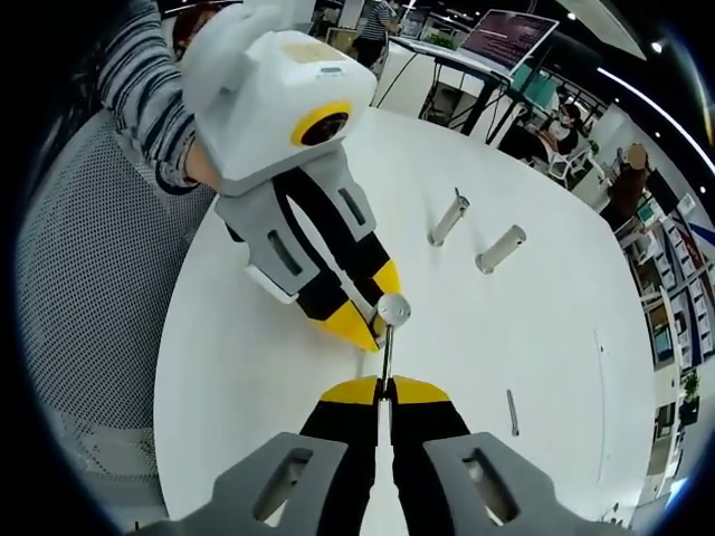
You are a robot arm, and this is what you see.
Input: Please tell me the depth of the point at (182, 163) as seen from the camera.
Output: 91 millimeters.
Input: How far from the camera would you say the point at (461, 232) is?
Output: 268 millimeters.
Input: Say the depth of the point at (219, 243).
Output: 189 millimeters.
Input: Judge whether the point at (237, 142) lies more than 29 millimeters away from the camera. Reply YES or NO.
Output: YES.
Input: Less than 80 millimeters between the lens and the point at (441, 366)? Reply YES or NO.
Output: NO.
